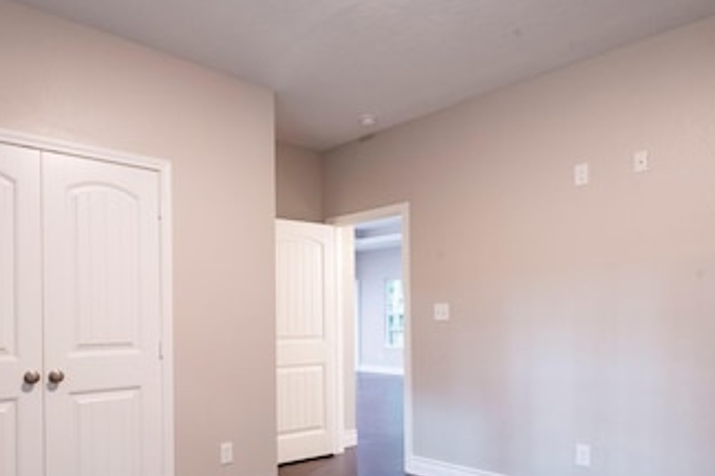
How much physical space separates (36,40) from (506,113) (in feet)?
9.39

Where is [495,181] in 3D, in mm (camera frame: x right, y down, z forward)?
(928, -367, 4041)

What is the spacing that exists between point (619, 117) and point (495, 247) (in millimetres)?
1081

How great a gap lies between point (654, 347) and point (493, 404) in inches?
43.5

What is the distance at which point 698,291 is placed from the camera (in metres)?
3.13

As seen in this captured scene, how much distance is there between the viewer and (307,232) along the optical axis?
490cm

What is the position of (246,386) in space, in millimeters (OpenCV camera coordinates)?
(-727, 968, 3581)

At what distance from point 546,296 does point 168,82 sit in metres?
2.66

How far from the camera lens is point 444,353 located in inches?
166

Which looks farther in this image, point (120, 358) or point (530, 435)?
point (530, 435)

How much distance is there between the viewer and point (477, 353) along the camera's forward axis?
402cm

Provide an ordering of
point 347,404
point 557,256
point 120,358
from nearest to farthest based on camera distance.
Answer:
point 120,358 < point 557,256 < point 347,404

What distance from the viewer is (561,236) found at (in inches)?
144

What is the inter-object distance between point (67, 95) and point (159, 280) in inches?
43.0

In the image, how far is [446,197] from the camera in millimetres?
4322

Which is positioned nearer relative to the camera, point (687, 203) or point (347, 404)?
point (687, 203)

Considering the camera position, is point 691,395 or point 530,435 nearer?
point 691,395

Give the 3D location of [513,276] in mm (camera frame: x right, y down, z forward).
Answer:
(1015, 274, 3872)

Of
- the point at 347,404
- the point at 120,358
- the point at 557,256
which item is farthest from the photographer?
the point at 347,404

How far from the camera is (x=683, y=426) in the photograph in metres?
3.12

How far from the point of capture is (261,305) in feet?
12.2

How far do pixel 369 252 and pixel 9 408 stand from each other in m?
9.55

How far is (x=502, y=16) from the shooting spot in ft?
10.2
